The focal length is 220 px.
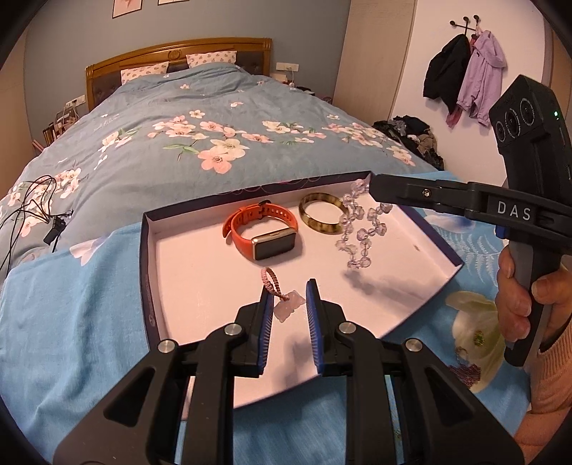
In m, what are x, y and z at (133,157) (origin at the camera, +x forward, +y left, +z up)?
(0.379, 0.343, 0.161)

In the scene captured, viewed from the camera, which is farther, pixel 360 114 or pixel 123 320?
pixel 360 114

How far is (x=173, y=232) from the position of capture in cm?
20.8

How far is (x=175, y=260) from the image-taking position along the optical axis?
188 mm

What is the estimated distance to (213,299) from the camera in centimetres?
16.9

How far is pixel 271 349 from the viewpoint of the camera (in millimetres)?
146

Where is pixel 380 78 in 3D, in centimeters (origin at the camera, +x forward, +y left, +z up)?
(158.9, -86.7, 144.1)

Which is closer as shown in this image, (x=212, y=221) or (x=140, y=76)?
(x=212, y=221)

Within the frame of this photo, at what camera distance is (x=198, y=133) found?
51.1 centimetres

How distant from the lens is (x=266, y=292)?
106mm

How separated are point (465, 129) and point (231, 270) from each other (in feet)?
5.753

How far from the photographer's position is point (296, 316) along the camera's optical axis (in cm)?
16.8

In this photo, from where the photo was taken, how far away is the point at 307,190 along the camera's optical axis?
266 mm

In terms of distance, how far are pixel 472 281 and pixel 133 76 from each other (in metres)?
2.204

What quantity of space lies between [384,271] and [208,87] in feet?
5.003

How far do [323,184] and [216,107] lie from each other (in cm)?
77.3

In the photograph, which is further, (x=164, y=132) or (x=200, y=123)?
(x=200, y=123)

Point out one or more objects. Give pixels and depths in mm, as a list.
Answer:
- shallow tray (148,272): 158 mm
- bed (150,150): 401 mm
